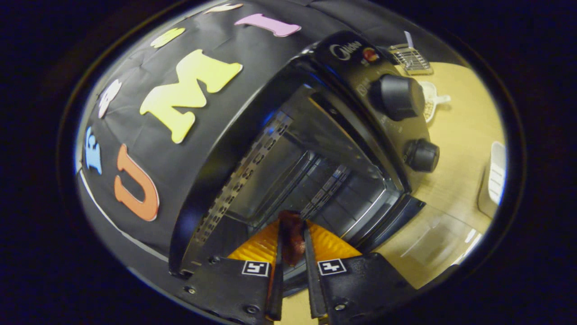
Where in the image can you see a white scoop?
[430,101]

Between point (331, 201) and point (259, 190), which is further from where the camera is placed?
point (259, 190)

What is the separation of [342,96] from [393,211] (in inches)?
5.41

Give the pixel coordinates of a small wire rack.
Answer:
(411, 58)

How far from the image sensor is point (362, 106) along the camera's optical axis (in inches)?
2.69

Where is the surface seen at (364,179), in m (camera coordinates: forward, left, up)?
(0.174, -0.094, -0.022)

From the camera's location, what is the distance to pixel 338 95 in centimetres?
7.0

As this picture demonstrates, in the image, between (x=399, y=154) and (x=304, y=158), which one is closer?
(x=399, y=154)

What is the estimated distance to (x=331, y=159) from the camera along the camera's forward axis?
23.1 cm

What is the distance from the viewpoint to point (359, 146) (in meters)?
0.113

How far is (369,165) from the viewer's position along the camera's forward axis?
134 mm

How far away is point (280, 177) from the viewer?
30.8 centimetres

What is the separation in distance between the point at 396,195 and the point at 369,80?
13.2 centimetres

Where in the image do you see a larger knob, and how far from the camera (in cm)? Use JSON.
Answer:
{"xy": [397, 96], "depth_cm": 5.9}

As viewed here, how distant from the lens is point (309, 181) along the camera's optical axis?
0.815 feet

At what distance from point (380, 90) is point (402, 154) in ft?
0.197

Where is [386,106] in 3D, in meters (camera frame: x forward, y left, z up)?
(0.066, -0.056, 0.040)

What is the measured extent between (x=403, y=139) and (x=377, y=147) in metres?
0.023

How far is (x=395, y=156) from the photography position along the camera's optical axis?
91 millimetres

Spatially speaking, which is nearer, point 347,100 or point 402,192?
point 347,100

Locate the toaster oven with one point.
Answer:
(315, 149)

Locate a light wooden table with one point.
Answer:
(455, 153)

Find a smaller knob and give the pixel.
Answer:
[421,155]
